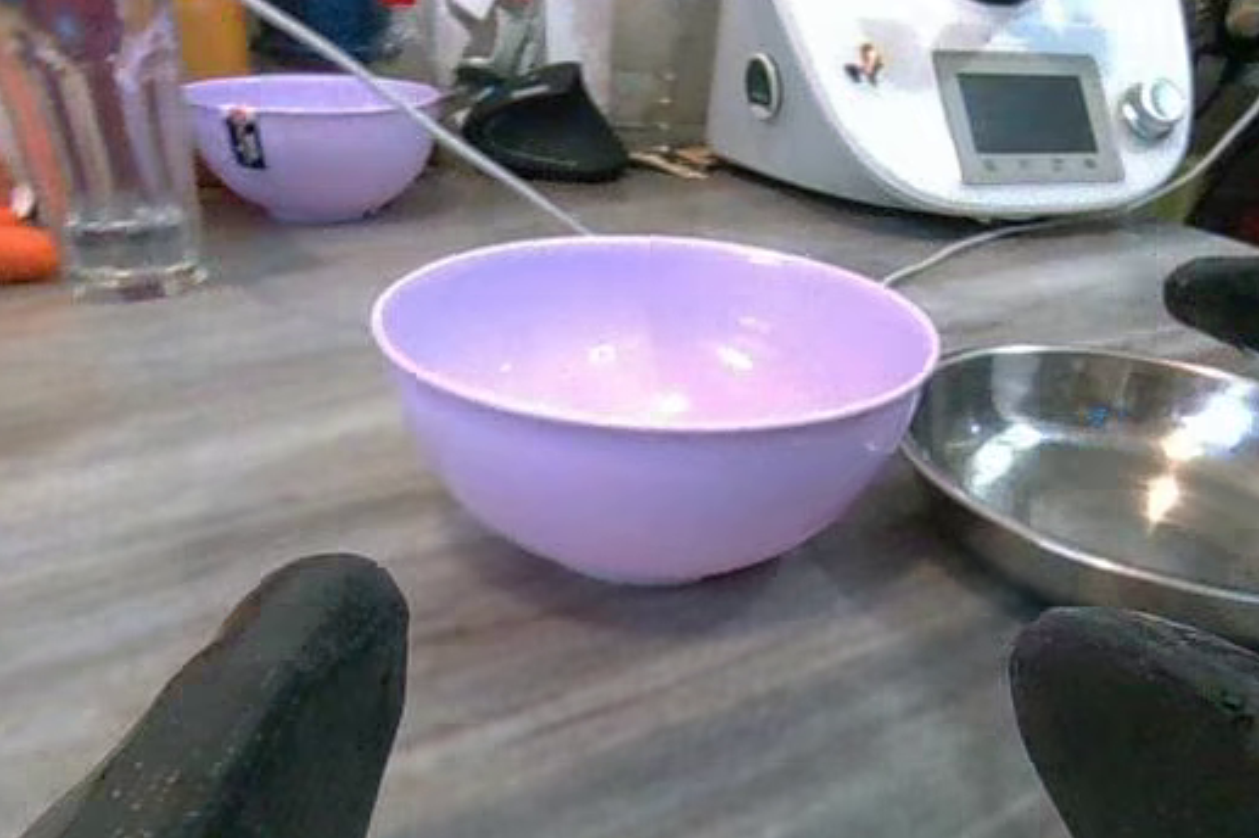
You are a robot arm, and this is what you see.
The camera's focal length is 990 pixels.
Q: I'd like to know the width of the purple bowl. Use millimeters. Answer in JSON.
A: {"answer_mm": 115}
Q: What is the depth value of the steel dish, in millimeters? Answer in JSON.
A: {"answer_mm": 299}
